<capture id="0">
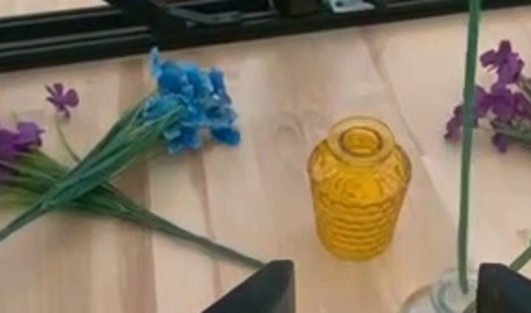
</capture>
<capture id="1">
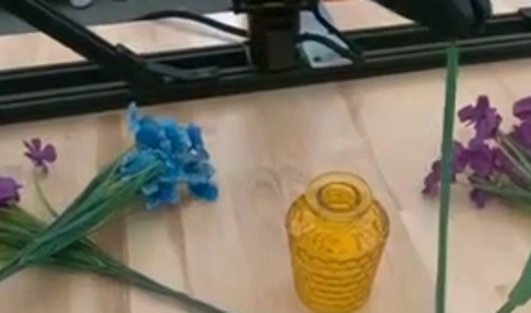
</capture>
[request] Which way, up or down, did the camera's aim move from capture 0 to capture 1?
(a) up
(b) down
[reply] (a)
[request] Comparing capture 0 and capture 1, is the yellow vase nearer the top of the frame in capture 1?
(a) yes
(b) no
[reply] (b)
